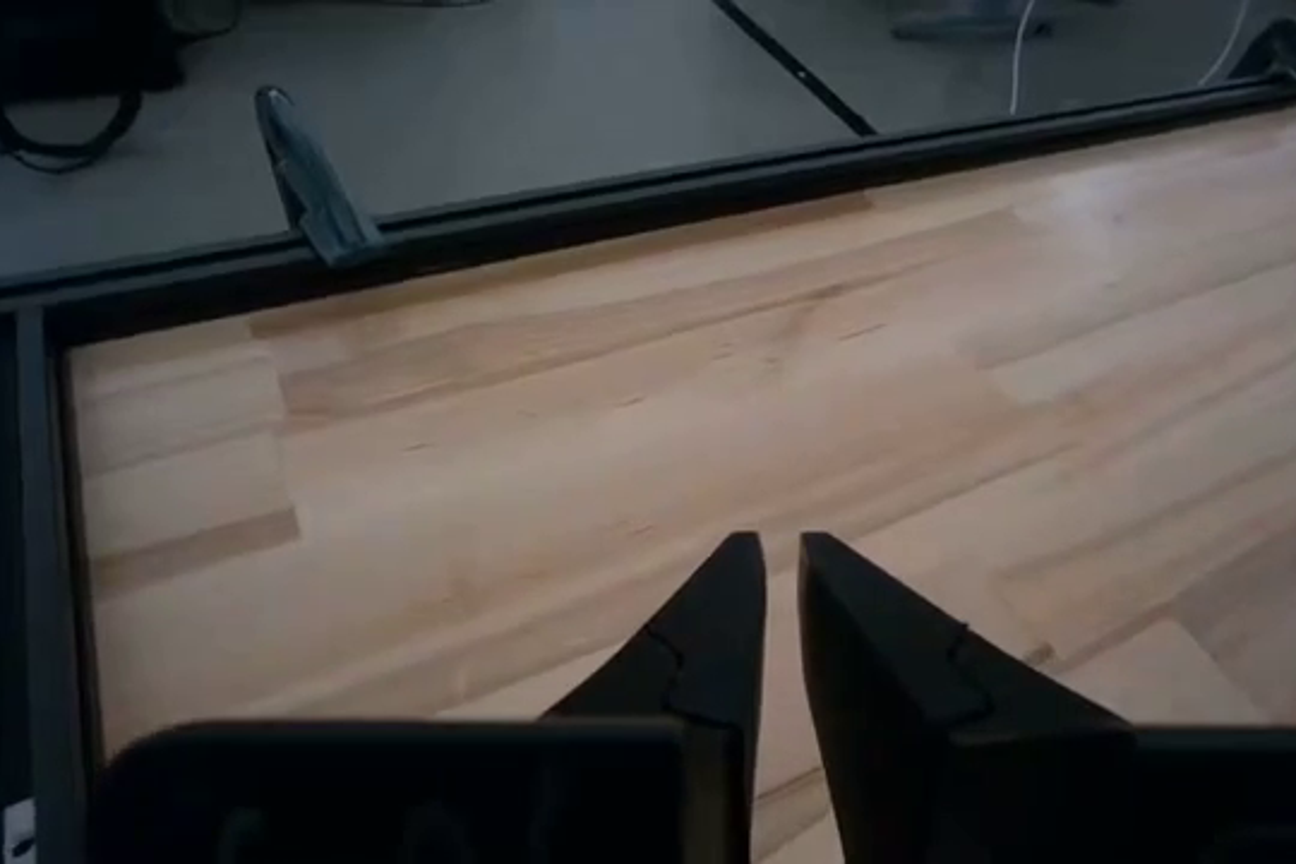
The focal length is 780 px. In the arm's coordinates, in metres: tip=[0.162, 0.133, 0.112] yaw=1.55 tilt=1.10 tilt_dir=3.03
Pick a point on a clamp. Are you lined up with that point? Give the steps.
Clamp: pixel (303, 166)
Going straight down, the gripper lands at: (670, 838)
Error right in the image ≈ -0.162 m
Error up in the image ≈ 0.227 m
Image right, in the arm's axes = (cos(yaw), sin(yaw)) = (cos(1.55), sin(1.55)) = (0.021, 1.000)
Image up, in the arm's axes = (-sin(yaw), cos(yaw)) = (-1.000, 0.021)
Move = error right × image right + error up × image up = -0.162 × (0.021, 1.000) + 0.227 × (-1.000, 0.021) = (-0.230, -0.157) m
Target = tip + move = (0.162, 0.133) + (-0.230, -0.157) = (-0.068, -0.024) m
Distance to move = √((-0.230)² + (-0.157)²) = 0.278 m
Lined up (within 0.02 m)? 0.278 ≥ 0.02, so no
